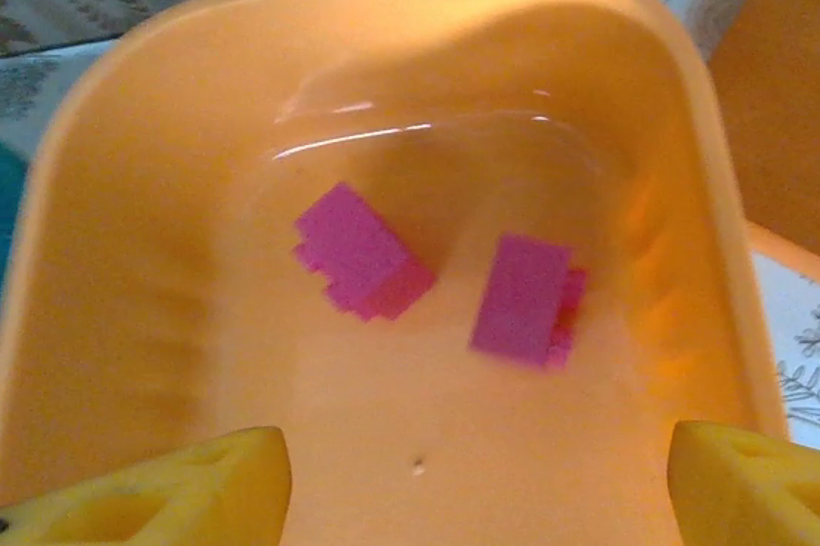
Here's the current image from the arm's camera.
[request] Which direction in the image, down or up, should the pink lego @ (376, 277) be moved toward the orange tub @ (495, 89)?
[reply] up
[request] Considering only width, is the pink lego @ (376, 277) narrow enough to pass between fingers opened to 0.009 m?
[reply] Nope.
